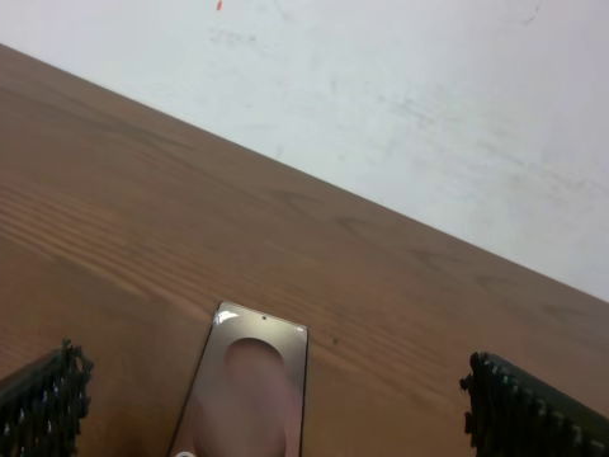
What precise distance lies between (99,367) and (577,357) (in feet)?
1.657

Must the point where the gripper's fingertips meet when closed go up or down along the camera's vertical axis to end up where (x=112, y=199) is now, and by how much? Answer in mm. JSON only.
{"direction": "up", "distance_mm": 61}

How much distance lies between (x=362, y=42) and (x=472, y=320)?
13.98 inches

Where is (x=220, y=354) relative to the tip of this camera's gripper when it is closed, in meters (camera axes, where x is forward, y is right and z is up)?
(0.188, -0.054, -0.054)

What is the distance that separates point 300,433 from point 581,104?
53.4cm

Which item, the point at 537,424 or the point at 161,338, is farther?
the point at 161,338

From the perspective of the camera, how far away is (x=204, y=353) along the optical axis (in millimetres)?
280

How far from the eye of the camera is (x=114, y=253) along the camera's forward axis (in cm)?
32.9

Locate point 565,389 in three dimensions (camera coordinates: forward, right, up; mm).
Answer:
(423, 262, -162)

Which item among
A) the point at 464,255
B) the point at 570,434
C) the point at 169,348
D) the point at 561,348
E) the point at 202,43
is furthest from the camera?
the point at 464,255

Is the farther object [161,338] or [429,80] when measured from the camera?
[429,80]

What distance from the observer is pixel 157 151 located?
1.608 ft

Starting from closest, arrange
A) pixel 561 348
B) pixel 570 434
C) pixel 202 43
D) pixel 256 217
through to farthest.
1. pixel 570 434
2. pixel 256 217
3. pixel 561 348
4. pixel 202 43

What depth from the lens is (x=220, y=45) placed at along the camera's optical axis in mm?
534

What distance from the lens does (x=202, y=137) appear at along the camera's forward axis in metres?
0.571

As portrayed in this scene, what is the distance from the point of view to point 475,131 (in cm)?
55.8

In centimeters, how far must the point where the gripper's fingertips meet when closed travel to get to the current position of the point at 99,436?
18.0

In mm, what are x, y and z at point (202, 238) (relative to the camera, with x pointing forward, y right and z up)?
(392, -98, -9)

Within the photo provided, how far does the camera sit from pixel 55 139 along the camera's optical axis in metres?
0.426

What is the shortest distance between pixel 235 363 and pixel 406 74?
0.420 m

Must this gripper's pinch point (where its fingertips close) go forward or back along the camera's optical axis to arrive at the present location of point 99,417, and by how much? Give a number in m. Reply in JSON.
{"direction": "forward", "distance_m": 0.129}

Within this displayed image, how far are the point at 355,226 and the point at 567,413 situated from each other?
464 millimetres

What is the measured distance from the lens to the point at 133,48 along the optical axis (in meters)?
0.549

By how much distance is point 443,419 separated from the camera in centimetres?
32.5

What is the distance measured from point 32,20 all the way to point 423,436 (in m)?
0.677

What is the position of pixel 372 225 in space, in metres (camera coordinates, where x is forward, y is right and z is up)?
(0.553, 0.089, 0.004)

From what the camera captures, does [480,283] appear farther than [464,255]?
No
